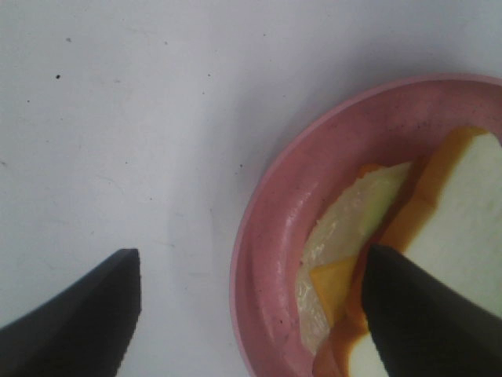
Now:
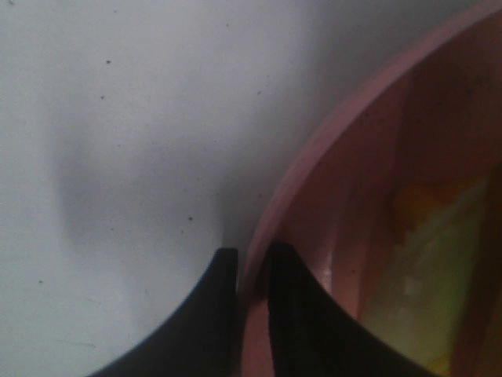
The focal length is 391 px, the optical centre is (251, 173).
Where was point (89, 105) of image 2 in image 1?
[197, 97]
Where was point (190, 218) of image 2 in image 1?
[240, 165]
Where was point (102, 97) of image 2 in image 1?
[204, 94]
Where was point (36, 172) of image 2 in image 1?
[163, 131]
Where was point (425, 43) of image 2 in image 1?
[369, 78]
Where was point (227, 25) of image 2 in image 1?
[270, 62]
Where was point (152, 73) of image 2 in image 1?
[231, 83]
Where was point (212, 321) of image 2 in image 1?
on the gripper
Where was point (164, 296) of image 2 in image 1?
[220, 213]
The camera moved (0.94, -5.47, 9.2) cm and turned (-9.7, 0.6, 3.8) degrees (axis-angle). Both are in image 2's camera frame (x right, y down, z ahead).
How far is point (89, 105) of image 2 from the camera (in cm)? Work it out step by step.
In image 1: (197, 97)
Lens distortion: small
Corrected for the turn = (197, 97) rotated by (9.7, -0.6, -3.8) degrees = (183, 29)
Shift in x = 183 - 89 = 94 px
Pixels from centre = 183 - 251 = -68 px
Depth = (focal length * move right - pixels from centre * move ahead) / shift = (391 * 0.94 - (-68) * 9.2) / 94 = (367.54 - (-625.6)) / 94 = 993.14 / 94 = 10.6 cm
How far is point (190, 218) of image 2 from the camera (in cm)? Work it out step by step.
In image 1: (240, 165)
Lens distortion: small
Corrected for the turn = (240, 165) rotated by (9.7, -0.6, -3.8) degrees = (233, 99)
Shift in y = 99 - 218 = -119 px
Pixels from centre = 99 - 173 = -74 px
Depth = (focal length * move down - pixels from centre * move ahead) / shift = (391 * (-5.47) - (-74) * 9.2) / (-119) = (-2138.77 - (-680.8)) / (-119) = -1457.97 / (-119) = 12.3 cm
